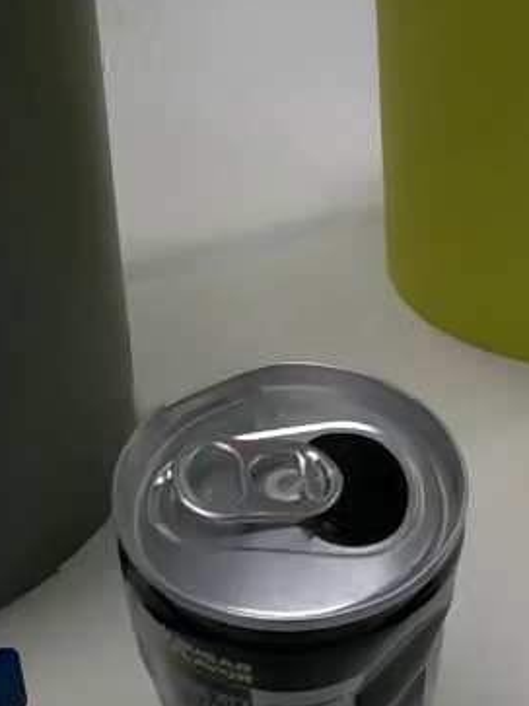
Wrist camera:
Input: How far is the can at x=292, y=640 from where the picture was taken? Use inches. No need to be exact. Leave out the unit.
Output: 4
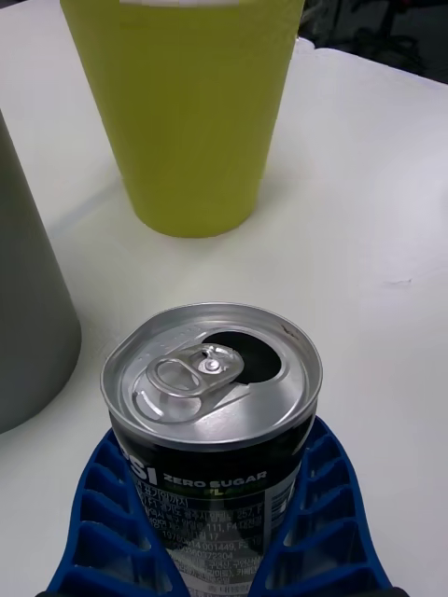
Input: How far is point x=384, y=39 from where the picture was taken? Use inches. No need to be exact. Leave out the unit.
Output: 96
